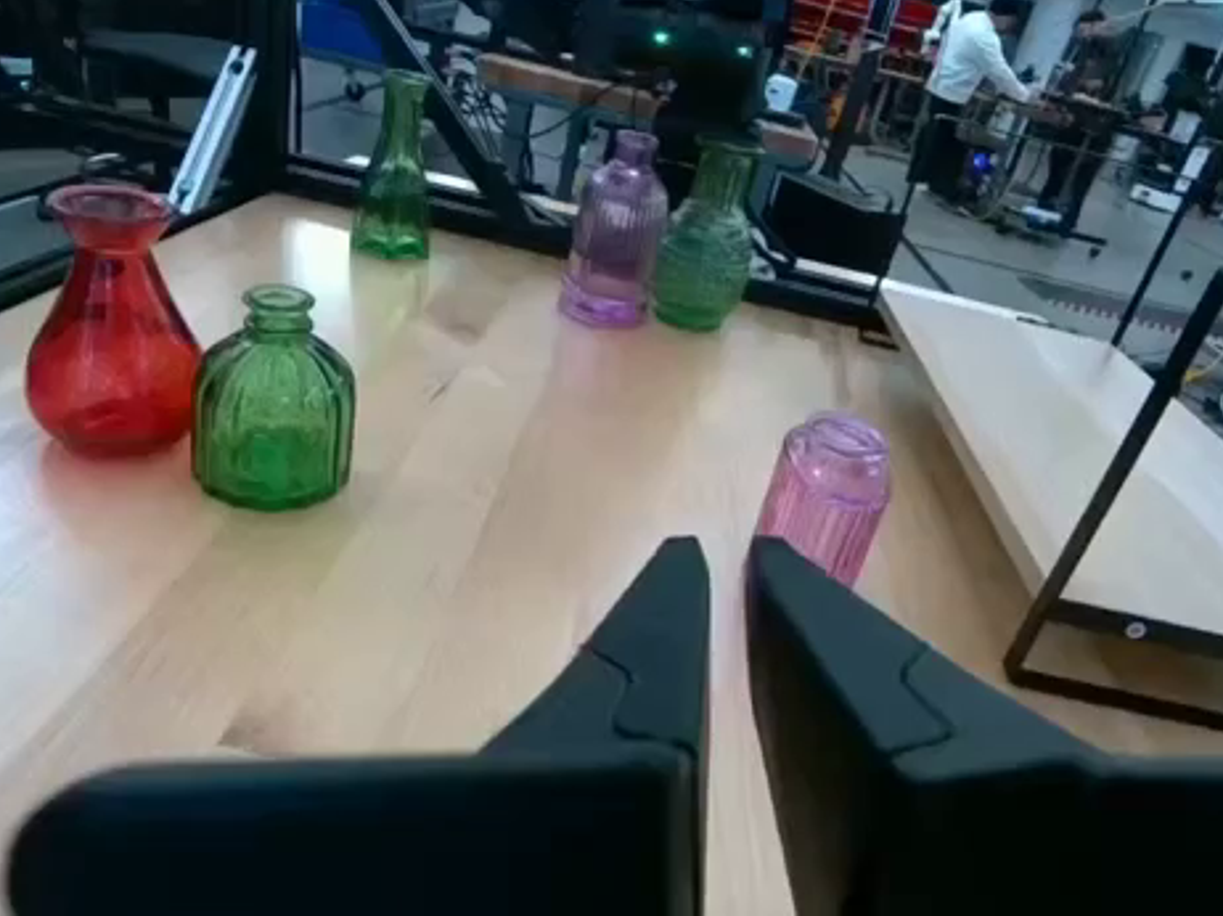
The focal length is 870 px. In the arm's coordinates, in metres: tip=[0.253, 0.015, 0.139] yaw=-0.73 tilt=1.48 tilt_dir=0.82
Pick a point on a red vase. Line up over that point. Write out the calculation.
Red vase: at (115, 350)
Where the gripper would land: below the picture
Offset right in the picture ≈ -0.202 m
Offset up in the picture ≈ 0.234 m
Picture right, in the arm's axes = (cos(yaw), sin(yaw)) = (cos(-0.73), sin(-0.73)) = (0.745, -0.667)
Picture up, in the arm's axes = (-sin(yaw), cos(yaw)) = (0.667, 0.745)
Move = offset right × picture right + offset up × picture up = -0.202 × (0.745, -0.667) + 0.234 × (0.667, 0.745) = (0.006, 0.309) m
Target = tip + move = (0.253, 0.015) + (0.006, 0.309) = (0.259, 0.324) m
Distance to move = √(0.006² + 0.309²) = 0.309 m
Lined up already (within 0.02 m)? 0.309 ≥ 0.02, so no
